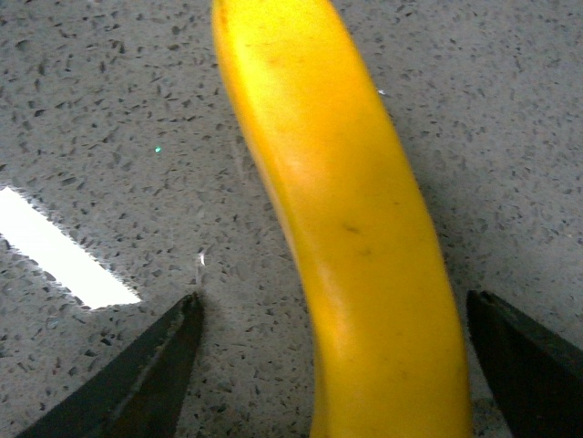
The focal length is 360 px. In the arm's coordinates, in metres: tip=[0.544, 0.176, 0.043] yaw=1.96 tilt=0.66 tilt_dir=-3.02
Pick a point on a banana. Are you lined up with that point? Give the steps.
Banana: at (318, 137)
Going straight down, the gripper lands at: (320, 304)
Gap right in the picture ≈ -0.008 m
Gap up in the picture ≈ 0.039 m
Picture right, in the arm's axes = (cos(yaw), sin(yaw)) = (cos(1.96), sin(1.96)) = (-0.379, 0.925)
Picture up, in the arm's axes = (-sin(yaw), cos(yaw)) = (-0.925, -0.379)
Move = gap right * picture right + gap up * picture up = -0.008 * (-0.379, 0.925) + 0.039 * (-0.925, -0.379) = (-0.033, -0.022) m
New position = tip + move = (0.544, 0.176) + (-0.033, -0.022) = (0.511, 0.154) m
Distance to move = sqrt((-0.033)^2 + (-0.022)^2) = 0.040 m
Lined up (within 0.02 m)? 0.040 >= 0.02, so no
